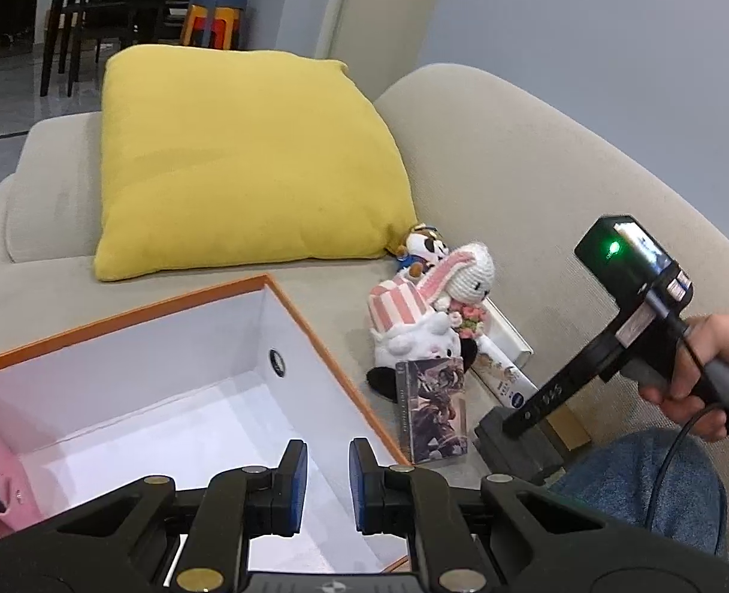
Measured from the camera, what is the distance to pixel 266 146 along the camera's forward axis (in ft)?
1.614

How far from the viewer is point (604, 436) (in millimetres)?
408

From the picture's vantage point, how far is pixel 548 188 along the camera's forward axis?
51.4 cm

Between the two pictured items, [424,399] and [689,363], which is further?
[424,399]

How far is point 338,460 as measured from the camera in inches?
11.85

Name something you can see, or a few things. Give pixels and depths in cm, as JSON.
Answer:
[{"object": "yellow cushion", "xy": [241, 153], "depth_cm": 47.4}, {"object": "orange box", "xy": [302, 330], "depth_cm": 29.5}]

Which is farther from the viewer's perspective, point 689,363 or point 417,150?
point 417,150

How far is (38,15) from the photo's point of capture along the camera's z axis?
8.092ft

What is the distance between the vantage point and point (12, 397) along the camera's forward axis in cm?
21.8

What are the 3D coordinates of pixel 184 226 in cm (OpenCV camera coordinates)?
(-18.6, -7.6, 43.9)

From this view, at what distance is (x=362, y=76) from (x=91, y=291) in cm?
178.0

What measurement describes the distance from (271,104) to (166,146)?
14.6 centimetres

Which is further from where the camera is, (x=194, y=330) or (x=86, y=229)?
(x=86, y=229)

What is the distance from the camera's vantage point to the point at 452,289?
1.413ft

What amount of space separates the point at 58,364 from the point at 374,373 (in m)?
0.269

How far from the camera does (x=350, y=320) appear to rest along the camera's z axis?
47.8 centimetres

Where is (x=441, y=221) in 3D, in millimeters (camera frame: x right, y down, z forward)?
(107, -105, 611)

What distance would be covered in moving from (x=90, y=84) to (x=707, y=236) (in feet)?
9.272
